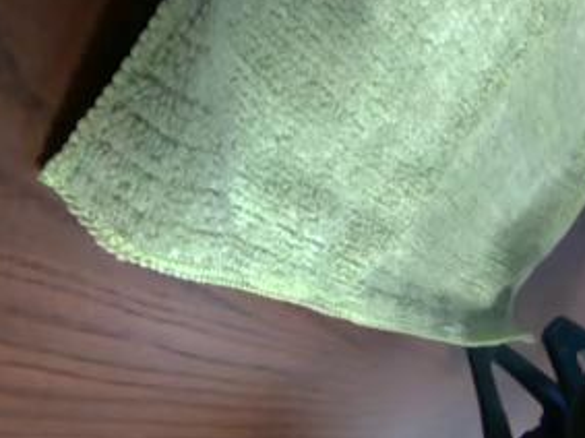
Comparing how far pixel (583,306) and pixel (583,73) are from the camera, the farther is pixel (583,306).
Between pixel (143,251) and pixel (172,60), the one more in the foreground is pixel (172,60).
Between pixel (402,56) and pixel (302,368), the one that comes first in depth is pixel (402,56).
A straight line from pixel (402,56) to pixel (172,60) would be 9.2 centimetres long.
From the viewpoint of this photo, pixel (418,279) is 27.9 centimetres away.
